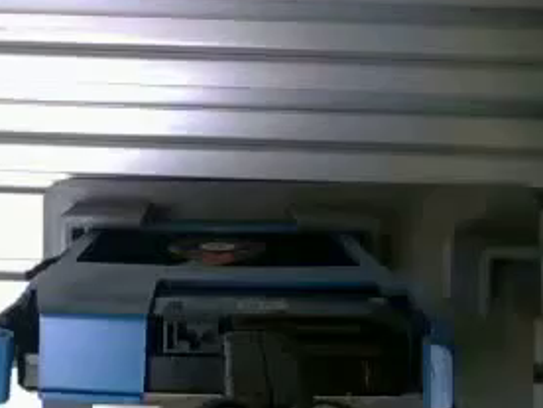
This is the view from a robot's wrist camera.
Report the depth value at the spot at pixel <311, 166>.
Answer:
0.344 meters
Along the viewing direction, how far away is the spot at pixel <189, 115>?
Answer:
0.338 meters
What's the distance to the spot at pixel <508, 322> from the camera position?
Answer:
0.355 meters
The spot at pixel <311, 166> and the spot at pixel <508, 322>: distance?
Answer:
0.110 meters
